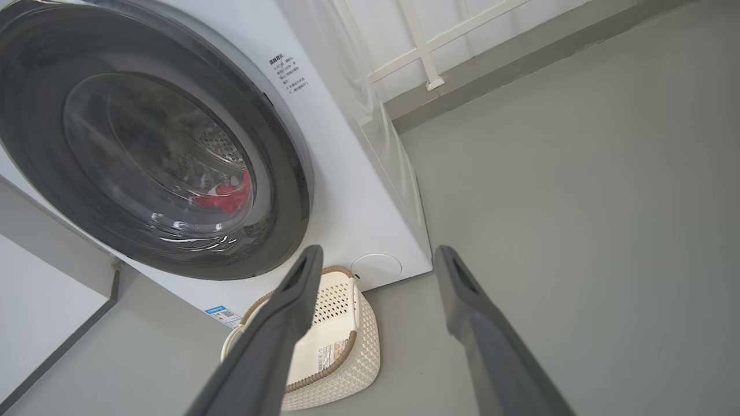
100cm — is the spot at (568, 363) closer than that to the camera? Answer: yes
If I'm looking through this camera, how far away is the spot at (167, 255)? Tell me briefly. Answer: About 56.9cm from the camera.
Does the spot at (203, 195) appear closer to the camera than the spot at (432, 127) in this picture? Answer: yes
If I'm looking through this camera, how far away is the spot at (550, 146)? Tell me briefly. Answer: Roughly 76.1cm from the viewpoint.
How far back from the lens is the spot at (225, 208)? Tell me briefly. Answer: The depth is 61.2cm.
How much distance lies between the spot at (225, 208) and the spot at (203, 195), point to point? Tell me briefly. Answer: Just about 5.7cm.
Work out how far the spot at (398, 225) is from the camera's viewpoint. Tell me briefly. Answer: Approximately 54.4cm.
